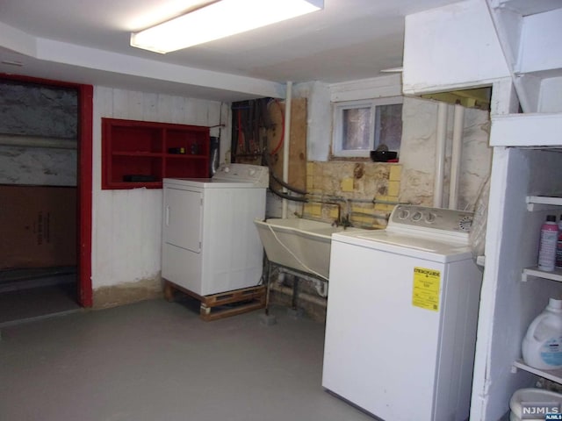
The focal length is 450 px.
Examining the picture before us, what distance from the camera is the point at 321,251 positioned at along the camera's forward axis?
334 cm

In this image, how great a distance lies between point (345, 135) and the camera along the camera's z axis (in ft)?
13.8

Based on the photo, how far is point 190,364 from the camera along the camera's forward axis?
321 cm

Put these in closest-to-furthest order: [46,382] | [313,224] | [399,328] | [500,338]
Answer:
[500,338], [399,328], [46,382], [313,224]

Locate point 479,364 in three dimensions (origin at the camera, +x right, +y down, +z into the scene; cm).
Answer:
(89, 69, 203)

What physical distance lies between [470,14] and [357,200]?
2.01 meters

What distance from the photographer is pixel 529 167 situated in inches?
79.7

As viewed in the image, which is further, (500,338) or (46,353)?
(46,353)

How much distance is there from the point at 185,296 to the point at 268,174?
158 cm

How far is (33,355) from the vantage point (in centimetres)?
324

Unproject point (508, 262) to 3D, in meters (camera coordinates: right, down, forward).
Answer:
(1.02, 0.23, 2.00)

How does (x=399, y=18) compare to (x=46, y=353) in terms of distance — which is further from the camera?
(x=46, y=353)

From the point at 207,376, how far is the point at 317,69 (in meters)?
2.46

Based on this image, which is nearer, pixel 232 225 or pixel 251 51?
pixel 251 51

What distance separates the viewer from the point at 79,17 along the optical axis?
255 cm

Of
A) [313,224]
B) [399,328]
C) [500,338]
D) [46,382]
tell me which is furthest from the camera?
[313,224]

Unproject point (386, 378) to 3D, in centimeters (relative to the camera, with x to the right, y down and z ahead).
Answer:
(59, 94, 251)

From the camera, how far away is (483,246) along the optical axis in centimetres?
227

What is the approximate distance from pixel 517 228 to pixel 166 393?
2209 mm

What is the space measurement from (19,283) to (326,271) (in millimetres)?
3386

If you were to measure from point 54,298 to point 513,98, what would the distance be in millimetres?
4359

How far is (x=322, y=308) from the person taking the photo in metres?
4.12

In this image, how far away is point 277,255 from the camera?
389 centimetres
